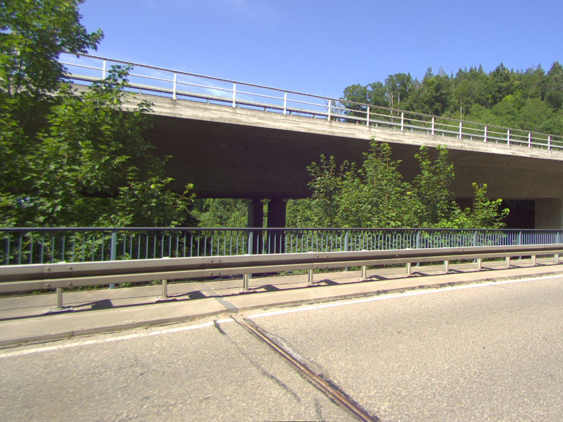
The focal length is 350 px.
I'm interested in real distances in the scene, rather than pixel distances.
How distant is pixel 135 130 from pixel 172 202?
213 cm

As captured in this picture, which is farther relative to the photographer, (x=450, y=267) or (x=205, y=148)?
(x=205, y=148)

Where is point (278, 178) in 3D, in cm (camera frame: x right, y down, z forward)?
(-18, -184, 2049)

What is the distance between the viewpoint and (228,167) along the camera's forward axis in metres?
19.0

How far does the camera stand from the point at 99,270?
15.3 feet

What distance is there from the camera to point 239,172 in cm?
1931

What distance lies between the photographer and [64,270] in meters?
4.52

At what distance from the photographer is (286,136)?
58.7 feet

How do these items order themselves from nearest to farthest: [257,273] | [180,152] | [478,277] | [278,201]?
1. [257,273]
2. [478,277]
3. [180,152]
4. [278,201]

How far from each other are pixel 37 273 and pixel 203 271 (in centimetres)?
204

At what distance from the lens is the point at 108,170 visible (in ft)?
23.6

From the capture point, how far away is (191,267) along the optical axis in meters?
5.24

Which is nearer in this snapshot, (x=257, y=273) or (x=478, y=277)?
(x=257, y=273)

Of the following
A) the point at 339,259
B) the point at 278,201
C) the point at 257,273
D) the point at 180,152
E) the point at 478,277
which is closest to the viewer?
the point at 339,259

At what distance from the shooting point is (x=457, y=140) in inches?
796

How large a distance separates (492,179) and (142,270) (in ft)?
102

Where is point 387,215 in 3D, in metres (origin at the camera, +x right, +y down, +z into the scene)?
(3.46, 0.15, 11.17)

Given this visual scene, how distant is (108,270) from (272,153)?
51.0 ft

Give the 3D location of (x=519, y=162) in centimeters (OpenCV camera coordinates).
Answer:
(1967, -385, 2770)

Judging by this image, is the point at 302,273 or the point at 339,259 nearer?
the point at 339,259

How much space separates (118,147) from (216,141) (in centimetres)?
977

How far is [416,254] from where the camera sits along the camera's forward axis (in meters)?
7.53

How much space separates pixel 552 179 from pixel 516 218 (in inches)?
1759
